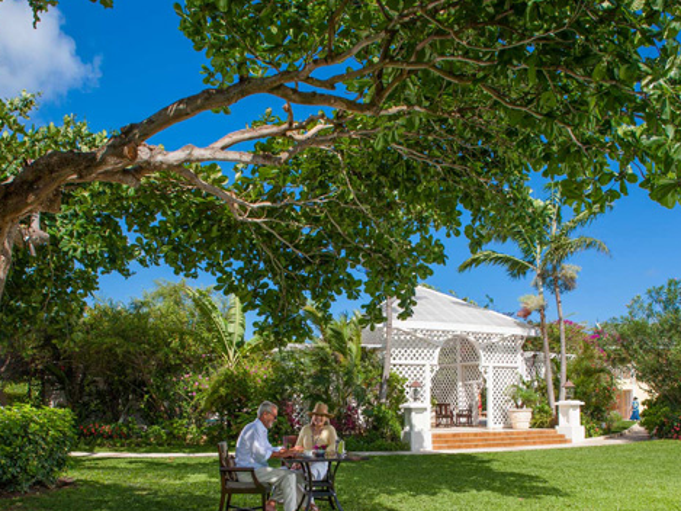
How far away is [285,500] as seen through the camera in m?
7.64

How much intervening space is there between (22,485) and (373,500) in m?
5.01

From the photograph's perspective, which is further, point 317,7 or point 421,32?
point 317,7

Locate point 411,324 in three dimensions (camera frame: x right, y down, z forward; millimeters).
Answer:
(2265, 2198, 20330)

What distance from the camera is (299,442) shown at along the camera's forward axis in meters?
8.81

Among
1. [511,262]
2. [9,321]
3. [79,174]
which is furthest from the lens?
[511,262]

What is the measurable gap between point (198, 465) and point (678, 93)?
1195 cm

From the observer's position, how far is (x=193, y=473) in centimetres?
1197

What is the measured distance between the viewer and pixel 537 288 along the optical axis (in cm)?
2408

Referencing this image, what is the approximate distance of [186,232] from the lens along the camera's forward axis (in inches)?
397

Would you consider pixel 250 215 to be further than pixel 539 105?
Yes

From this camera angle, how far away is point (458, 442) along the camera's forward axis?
63.2ft

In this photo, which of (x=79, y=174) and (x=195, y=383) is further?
(x=195, y=383)

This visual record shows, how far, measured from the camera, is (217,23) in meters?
6.08

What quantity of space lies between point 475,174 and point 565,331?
66.8ft

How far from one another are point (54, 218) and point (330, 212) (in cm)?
501

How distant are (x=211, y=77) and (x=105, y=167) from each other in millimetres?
1958

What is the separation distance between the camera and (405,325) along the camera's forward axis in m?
20.2

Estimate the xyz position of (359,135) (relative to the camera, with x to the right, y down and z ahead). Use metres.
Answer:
(0.23, -1.48, 7.86)

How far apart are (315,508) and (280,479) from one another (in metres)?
0.73

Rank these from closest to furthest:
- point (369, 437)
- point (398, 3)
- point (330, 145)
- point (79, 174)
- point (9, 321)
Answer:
point (398, 3) → point (79, 174) → point (330, 145) → point (9, 321) → point (369, 437)

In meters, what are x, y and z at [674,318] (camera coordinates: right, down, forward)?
(11.31, 2.14, 21.71)

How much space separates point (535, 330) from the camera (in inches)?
937
